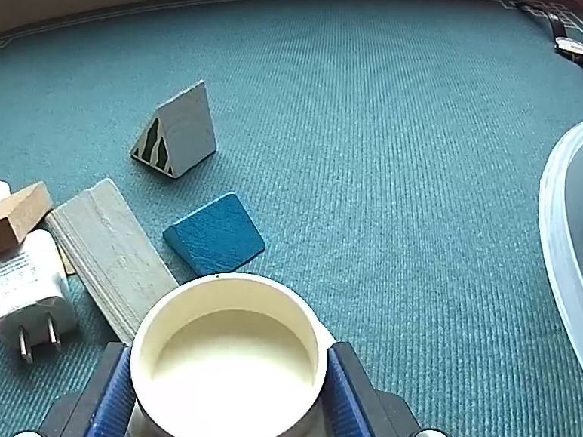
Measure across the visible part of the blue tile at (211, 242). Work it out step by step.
True size ≈ 3.1 cm
Edge pixels: (183, 259), (250, 219)
Apparent size = sqrt((250 - 183)^2 + (259 - 219)^2) = 78 px
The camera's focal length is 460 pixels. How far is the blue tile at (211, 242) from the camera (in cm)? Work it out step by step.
Distance from the camera = focal length * true size / apparent size = 460 * 3.1 / 78 = 18.3 cm
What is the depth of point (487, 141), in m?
0.217
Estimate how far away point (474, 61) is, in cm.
28.2
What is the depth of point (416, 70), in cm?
28.1
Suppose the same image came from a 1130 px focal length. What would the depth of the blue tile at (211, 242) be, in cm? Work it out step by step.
Distance from the camera = focal length * true size / apparent size = 1130 * 3.1 / 78 = 44.9 cm
